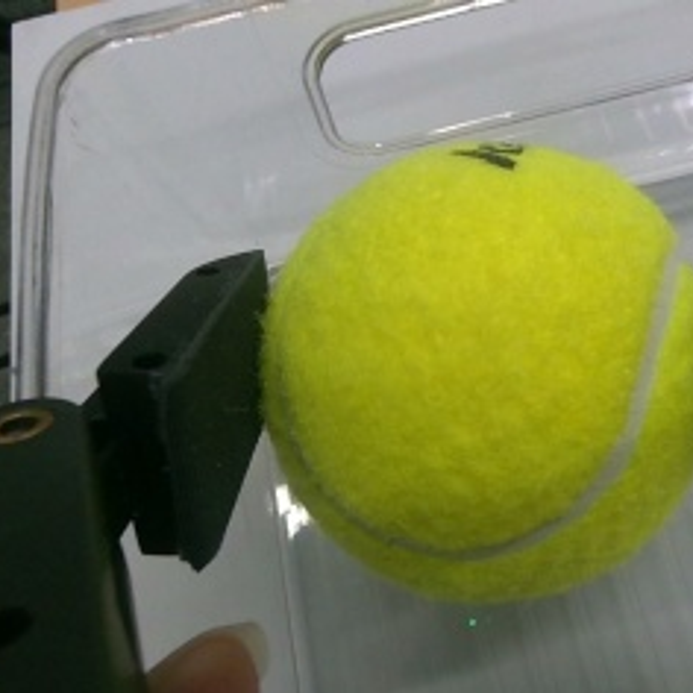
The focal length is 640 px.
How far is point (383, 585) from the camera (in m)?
0.132
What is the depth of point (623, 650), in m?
0.124
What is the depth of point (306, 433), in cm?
7.0
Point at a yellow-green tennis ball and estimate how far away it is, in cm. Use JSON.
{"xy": [488, 347], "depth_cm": 6.0}
